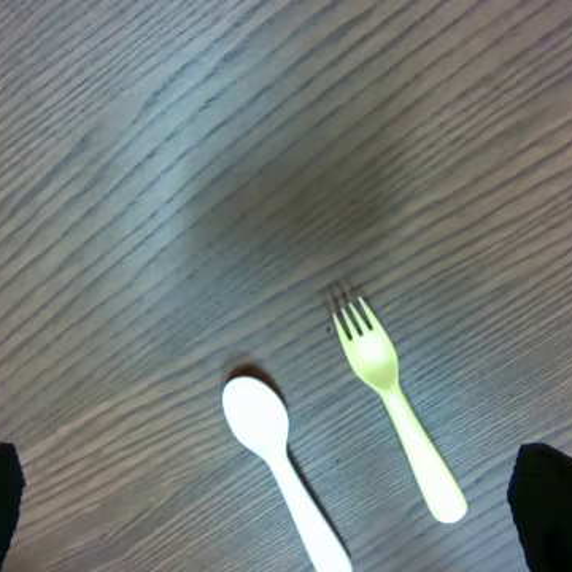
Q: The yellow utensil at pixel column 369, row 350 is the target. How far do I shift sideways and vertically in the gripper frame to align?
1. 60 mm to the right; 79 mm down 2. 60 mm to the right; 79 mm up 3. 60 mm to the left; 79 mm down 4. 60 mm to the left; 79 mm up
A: 1
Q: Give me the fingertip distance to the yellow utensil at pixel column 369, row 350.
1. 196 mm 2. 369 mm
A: 1
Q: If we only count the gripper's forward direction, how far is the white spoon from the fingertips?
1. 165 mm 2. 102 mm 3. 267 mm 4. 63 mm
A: 1
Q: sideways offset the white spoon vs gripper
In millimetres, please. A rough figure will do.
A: 4 mm to the left.
